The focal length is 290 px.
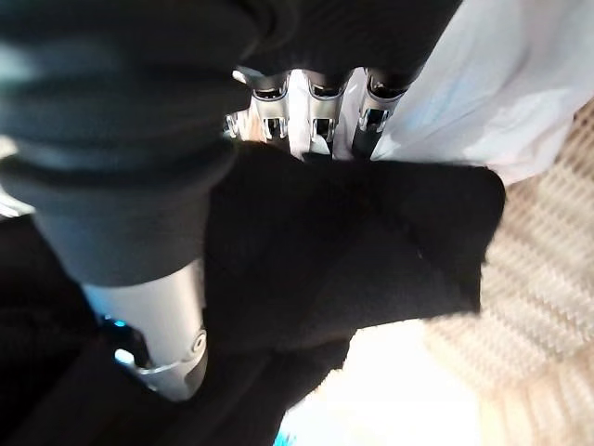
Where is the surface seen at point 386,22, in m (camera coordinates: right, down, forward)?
(0.024, -0.049, 0.067)

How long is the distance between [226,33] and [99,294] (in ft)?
0.21

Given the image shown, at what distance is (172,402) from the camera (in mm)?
102

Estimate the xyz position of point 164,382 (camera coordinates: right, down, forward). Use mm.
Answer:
(-39, 48, 97)

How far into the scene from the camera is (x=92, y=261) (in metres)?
0.07

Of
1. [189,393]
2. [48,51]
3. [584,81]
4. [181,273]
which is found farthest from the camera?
[584,81]

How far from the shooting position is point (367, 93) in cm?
11.6

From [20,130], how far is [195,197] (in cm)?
3.0

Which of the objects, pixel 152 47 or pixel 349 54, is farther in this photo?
pixel 349 54

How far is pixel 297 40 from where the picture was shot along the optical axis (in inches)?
2.77

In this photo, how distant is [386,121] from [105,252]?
0.12 m

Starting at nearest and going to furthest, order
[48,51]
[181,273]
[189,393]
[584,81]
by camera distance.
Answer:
[48,51], [181,273], [189,393], [584,81]

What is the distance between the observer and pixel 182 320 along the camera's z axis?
8.2 cm

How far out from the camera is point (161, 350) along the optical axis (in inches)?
3.32

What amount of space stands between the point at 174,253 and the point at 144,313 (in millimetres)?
19

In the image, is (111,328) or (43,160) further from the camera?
(111,328)

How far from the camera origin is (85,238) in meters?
0.06

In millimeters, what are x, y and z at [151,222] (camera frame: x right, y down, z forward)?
(-28, -3, 62)

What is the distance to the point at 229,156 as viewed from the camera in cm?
6.5

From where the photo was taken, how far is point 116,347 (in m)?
0.08

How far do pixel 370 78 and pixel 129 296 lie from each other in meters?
0.11

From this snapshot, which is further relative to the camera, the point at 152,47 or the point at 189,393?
the point at 189,393

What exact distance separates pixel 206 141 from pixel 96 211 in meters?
0.03
